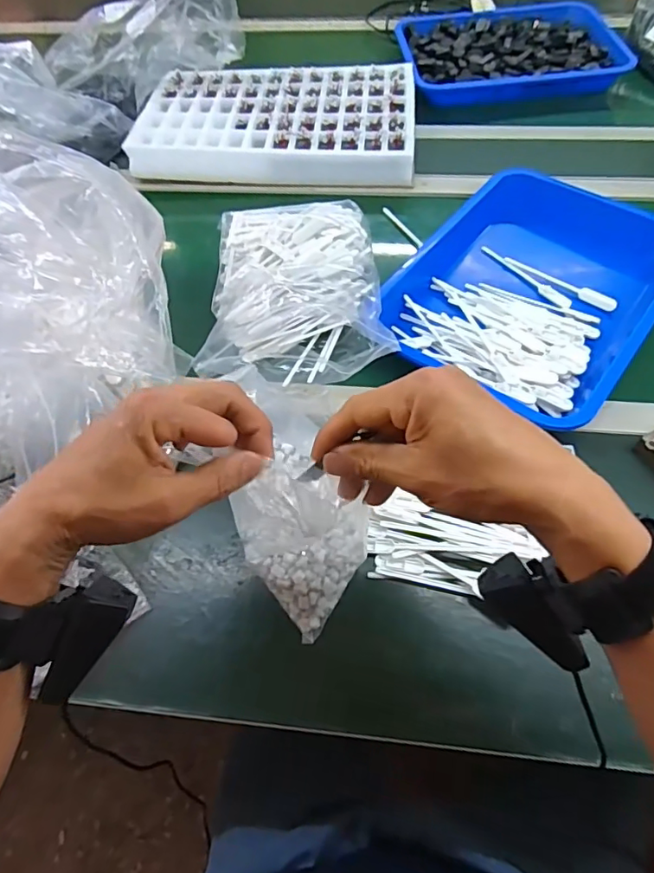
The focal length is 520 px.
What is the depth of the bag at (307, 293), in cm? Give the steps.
Edges: (200, 349), (398, 349)
Actual size ≈ 23.4 cm
Size in the image = 398 − 200 = 198 px
Depth = focal length × actual size ÷ size in the image = 520 × 23.4 ÷ 198 = 61.5 cm
